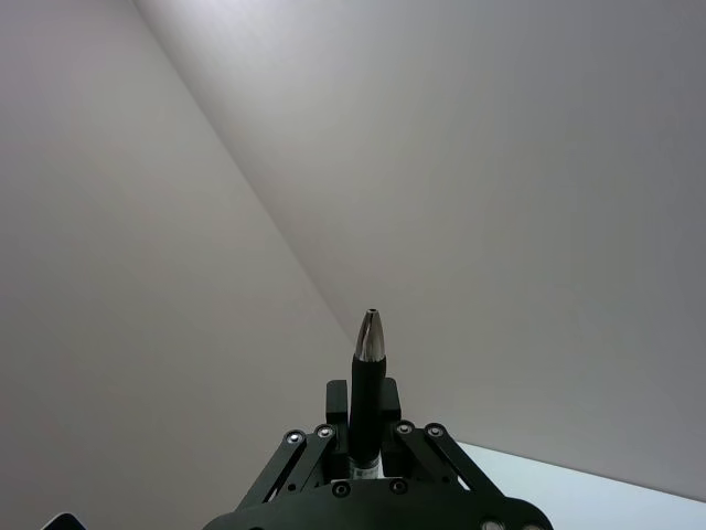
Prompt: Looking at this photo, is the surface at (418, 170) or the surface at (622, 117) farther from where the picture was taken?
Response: the surface at (418, 170)

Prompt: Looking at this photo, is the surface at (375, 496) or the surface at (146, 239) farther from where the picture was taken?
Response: the surface at (146, 239)

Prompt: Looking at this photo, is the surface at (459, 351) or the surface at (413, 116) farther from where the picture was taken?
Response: the surface at (459, 351)

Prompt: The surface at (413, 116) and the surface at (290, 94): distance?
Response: 21.2cm

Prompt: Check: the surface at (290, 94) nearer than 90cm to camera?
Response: yes

